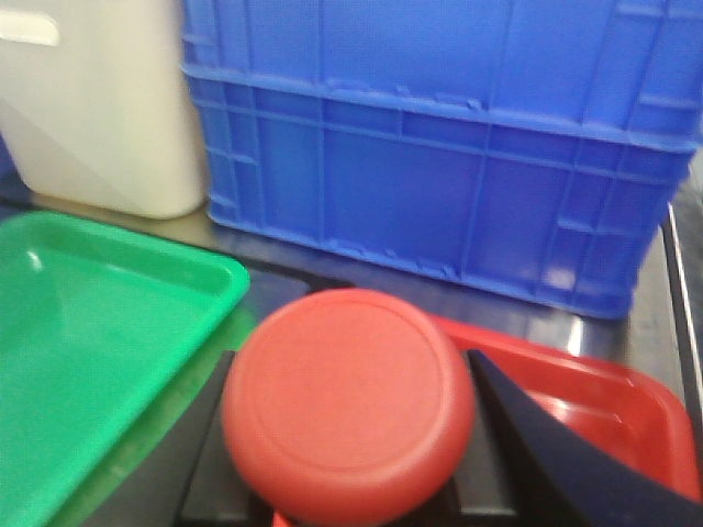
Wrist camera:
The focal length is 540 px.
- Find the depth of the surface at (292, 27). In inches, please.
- ~16.9 in
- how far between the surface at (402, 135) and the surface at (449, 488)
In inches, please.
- ~15.0 in
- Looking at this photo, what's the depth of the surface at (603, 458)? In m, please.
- ~0.077 m
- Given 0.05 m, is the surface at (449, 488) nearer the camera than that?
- no
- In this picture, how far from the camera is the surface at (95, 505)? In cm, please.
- ~32.8 cm
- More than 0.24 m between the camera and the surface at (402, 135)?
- yes
